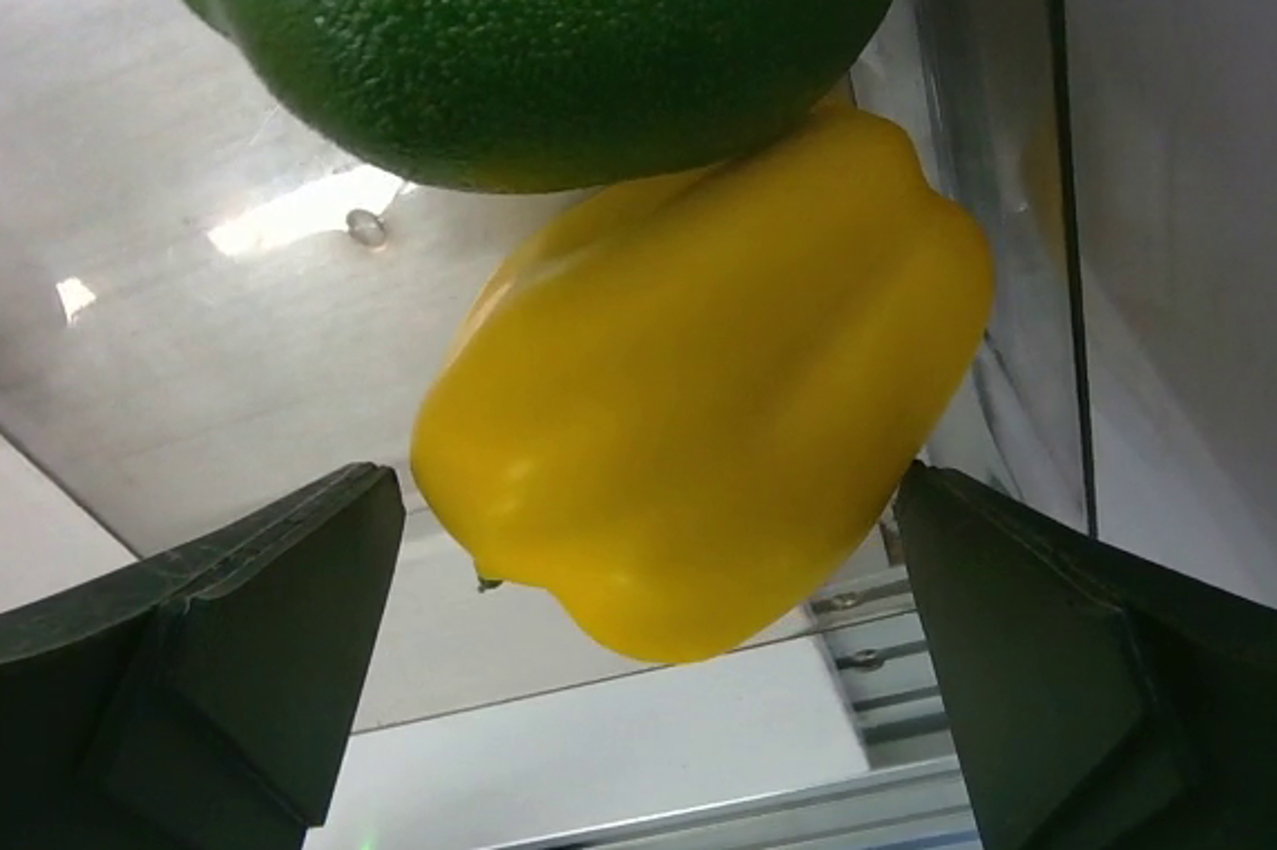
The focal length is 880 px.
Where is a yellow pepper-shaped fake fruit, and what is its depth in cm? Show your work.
Position in the image: (686, 398)
Endpoints: (560, 601), (859, 112)
Size in pixels = √((859 − 560)² + (601 − 112)²) = 573 px
Real size ≈ 7.8 cm
Distance from the camera = focal length × real size / size in pixels = 880 × 7.8 / 573 = 12.0 cm
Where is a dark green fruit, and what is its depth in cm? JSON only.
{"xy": [498, 7], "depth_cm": 9.2}
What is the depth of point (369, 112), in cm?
10.2
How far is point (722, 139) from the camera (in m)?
0.108
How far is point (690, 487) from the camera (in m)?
0.114
